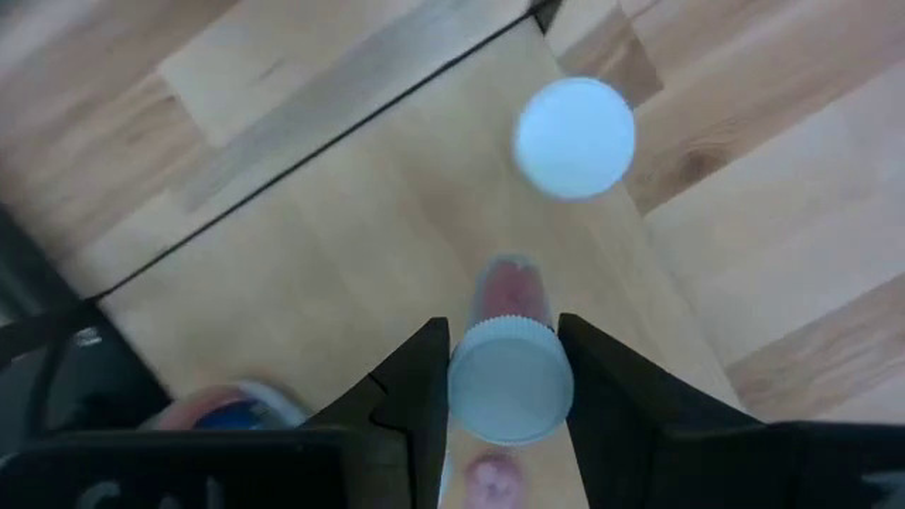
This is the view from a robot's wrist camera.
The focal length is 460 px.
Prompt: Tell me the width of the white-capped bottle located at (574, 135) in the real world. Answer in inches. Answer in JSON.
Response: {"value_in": 1.0}

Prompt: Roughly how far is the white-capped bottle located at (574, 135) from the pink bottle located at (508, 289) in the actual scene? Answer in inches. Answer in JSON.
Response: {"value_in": 1.6}

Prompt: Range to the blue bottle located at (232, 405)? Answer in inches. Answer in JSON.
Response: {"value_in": 6.7}

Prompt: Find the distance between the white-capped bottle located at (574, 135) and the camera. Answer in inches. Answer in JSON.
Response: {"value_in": 4.0}

